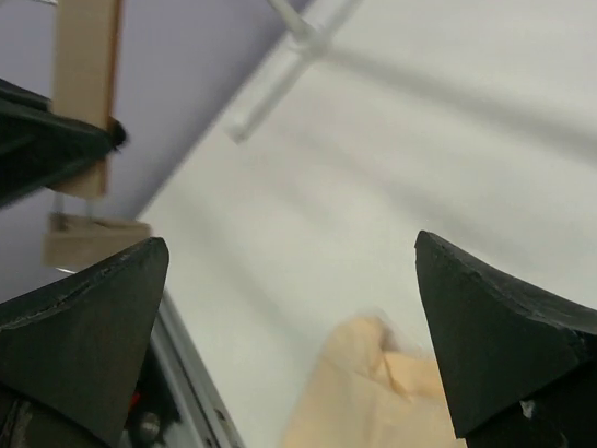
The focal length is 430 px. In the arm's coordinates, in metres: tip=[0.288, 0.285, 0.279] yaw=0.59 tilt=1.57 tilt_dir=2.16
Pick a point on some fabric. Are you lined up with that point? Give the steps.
Fabric: at (372, 396)
Going straight down, the gripper lands at: (493, 397)
Gap right in the image ≈ -0.096 m
Gap up in the image ≈ 0.015 m
Image right, in the arm's axes = (cos(yaw), sin(yaw)) = (cos(0.59), sin(0.59)) = (0.831, 0.556)
Image up, in the arm's axes = (-sin(yaw), cos(yaw)) = (-0.556, 0.831)
Move = gap right * image right + gap up * image up = -0.096 * (0.831, 0.556) + 0.015 * (-0.556, 0.831) = (-0.088, -0.041) m
Target = tip + move = (0.288, 0.285) + (-0.088, -0.041) = (0.200, 0.244) m
Distance to move = sqrt((-0.088)^2 + (-0.041)^2) = 0.097 m
Lined up (within 0.02 m)? 0.097 >= 0.02, so no
